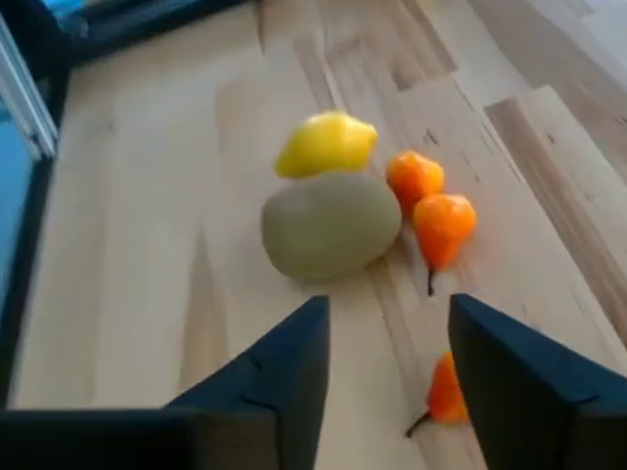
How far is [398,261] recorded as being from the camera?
238mm

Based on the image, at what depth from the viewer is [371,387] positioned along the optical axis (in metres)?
0.21

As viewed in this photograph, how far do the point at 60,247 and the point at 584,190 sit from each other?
0.33 metres

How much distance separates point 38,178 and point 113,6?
195mm

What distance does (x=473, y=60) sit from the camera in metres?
0.30

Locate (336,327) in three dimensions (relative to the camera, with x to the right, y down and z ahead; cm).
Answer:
(1.2, 4.8, 23.0)

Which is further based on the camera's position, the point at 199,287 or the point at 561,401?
the point at 199,287

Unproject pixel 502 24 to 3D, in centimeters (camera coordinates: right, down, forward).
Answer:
(13.4, -15.0, 30.6)

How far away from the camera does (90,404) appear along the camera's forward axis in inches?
9.98

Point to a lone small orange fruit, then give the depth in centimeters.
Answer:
(445, 387), 18.3 centimeters

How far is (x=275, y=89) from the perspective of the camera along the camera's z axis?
1.127 ft

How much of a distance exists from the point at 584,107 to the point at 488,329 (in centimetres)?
23.2

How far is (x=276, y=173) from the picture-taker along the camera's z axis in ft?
0.89

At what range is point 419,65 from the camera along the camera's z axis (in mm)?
310

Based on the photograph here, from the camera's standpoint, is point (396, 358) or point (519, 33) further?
point (519, 33)

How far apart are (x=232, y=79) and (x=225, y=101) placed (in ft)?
0.08

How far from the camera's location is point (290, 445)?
6.6 cm

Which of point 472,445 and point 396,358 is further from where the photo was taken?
point 396,358
